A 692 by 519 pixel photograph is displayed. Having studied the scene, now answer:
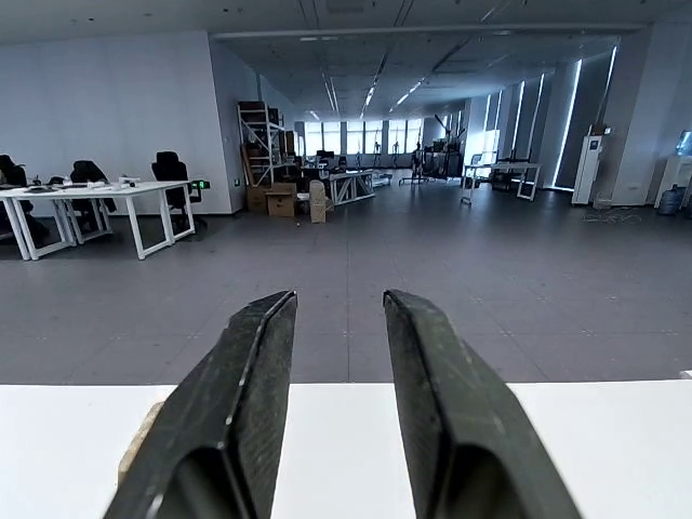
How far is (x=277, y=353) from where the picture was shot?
76 mm

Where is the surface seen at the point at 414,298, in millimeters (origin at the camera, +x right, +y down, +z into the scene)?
(18, 5, 83)

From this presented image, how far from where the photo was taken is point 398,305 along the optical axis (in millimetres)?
80

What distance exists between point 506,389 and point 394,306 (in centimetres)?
3.2

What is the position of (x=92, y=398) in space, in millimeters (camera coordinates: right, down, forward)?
(-366, 174, 481)

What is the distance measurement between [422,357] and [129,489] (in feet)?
0.176

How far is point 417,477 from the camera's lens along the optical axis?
0.067 meters

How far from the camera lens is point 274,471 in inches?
2.87

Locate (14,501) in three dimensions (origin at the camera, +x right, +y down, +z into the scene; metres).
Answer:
(-0.348, 0.235, 0.334)

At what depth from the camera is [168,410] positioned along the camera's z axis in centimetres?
5.9

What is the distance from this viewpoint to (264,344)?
0.070 m

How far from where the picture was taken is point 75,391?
1.620 feet

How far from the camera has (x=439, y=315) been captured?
7.6 cm

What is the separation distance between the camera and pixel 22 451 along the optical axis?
1.289ft
